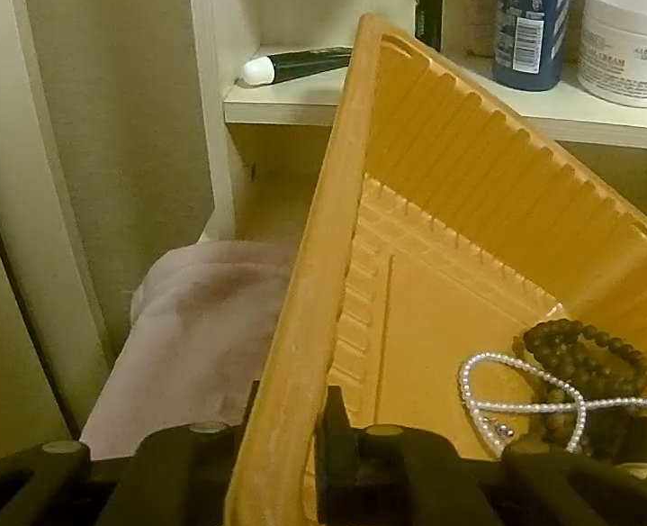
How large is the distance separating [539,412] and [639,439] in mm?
46

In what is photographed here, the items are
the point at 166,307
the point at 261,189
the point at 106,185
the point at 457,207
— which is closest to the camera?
the point at 457,207

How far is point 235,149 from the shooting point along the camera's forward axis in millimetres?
383

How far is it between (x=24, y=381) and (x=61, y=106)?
257mm

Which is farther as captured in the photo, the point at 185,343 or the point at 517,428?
the point at 185,343

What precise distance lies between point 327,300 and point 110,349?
52.1 cm

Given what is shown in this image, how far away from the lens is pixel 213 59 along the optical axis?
341 mm

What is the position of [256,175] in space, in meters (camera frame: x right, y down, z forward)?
(-0.042, -0.056, 0.424)

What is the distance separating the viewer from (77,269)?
1.748 ft

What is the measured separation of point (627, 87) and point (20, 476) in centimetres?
36.1

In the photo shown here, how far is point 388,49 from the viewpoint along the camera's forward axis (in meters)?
0.291

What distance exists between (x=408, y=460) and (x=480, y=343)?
21.5 centimetres

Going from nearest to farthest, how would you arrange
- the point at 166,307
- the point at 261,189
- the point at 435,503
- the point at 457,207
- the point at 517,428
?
the point at 435,503 < the point at 517,428 < the point at 457,207 < the point at 166,307 < the point at 261,189

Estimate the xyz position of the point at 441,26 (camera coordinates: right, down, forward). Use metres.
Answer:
(0.068, -0.135, 0.367)

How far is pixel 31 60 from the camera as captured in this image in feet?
1.371

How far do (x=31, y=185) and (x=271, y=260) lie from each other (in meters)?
0.210

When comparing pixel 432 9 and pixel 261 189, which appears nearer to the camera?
pixel 432 9

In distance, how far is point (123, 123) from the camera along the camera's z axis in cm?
48.6

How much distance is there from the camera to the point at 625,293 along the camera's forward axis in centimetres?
34.6

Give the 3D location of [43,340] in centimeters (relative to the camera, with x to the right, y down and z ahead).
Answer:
(-25.9, 7.4, 58.6)

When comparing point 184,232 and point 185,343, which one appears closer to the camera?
point 185,343

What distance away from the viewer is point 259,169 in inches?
16.71

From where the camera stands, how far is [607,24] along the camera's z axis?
33.2 cm
